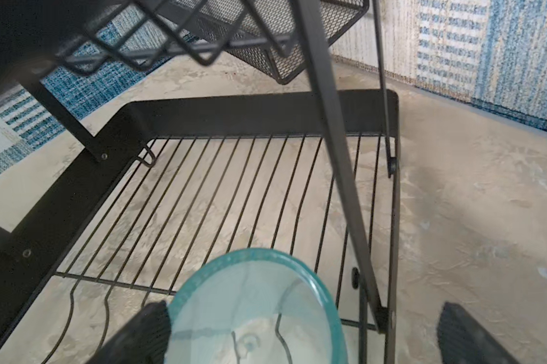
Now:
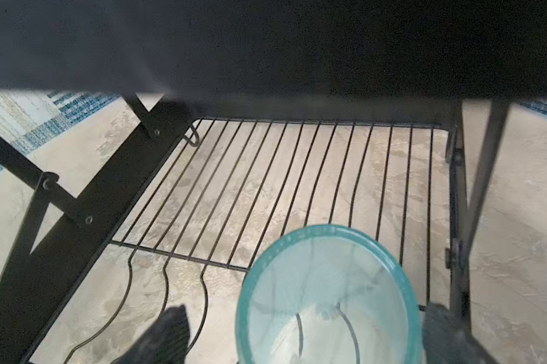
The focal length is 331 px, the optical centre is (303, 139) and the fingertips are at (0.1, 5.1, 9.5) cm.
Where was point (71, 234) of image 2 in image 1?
[6, 270]
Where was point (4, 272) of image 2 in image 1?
out of view
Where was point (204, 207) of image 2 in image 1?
[154, 230]
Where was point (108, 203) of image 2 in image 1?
[49, 233]
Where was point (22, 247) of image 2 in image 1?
out of view
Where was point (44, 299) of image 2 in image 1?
out of view
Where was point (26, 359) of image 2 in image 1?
out of view
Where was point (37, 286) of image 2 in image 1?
out of view
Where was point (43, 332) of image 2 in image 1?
out of view
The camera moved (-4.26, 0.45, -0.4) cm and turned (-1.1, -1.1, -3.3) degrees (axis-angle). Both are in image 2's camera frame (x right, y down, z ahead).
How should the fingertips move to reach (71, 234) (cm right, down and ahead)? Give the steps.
In image 1: (6, 270)
Lens distortion: small
Corrected for the turn = (6, 270) rotated by (1.1, 1.1, 3.3) degrees = (13, 244)
Disparity in x = 13 - 71 = -58 px
Pixels from centre = 13 - 303 = -290 px
Depth = (focal length × move right - pixels from centre × move ahead) / disparity = (331 × (-4.26) - (-290) × (-0.4)) / (-58) = (-1410.06 - 116) / (-58) = -1526.06 / (-58) = 26.3 cm
Right of the camera ≈ -18.5 cm
Down from the camera ≈ 7.2 cm
Offset = (right, down, depth) - fingertips = (-18.5, 7.2, 26.3) - (0.1, 5.1, 9.5) = (-18.6, 2.1, 16.8) cm
If I closed now, would that point be between the fingertips? no
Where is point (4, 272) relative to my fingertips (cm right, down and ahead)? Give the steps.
In image 1: out of view, so can't triangulate
Depth ≈ 21.5 cm
Right of the camera ≈ -19.5 cm
Down from the camera ≈ 8.1 cm
Offset = (right, down, depth) - fingertips = (-19.5, 8.1, 21.5) - (0.1, 5.1, 9.5) = (-19.6, 3.0, 12.0) cm
If I closed now, would that point be between the fingertips? no
